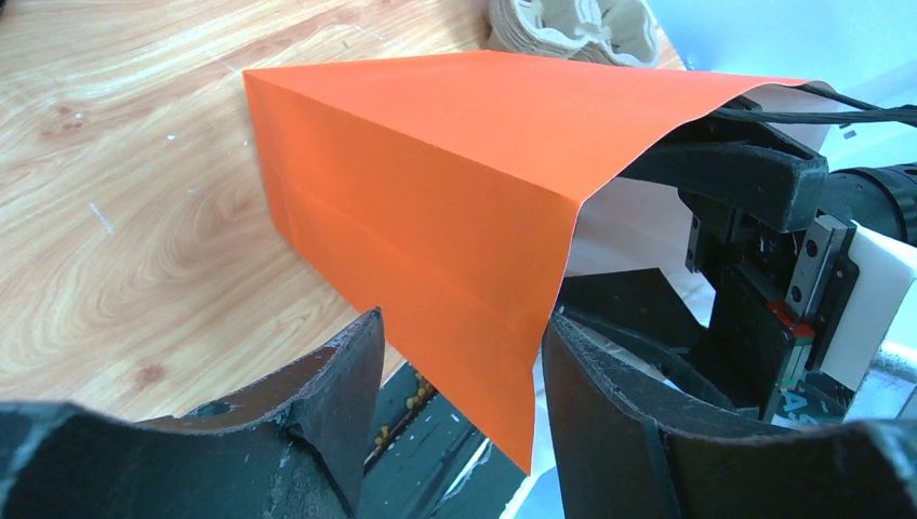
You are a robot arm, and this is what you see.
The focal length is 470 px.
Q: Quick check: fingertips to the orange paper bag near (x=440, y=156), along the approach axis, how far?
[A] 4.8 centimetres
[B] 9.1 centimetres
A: A
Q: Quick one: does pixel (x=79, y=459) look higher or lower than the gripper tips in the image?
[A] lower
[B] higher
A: A
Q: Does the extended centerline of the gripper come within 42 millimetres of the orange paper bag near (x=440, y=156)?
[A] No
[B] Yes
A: B
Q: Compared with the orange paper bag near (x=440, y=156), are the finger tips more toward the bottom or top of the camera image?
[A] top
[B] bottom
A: B
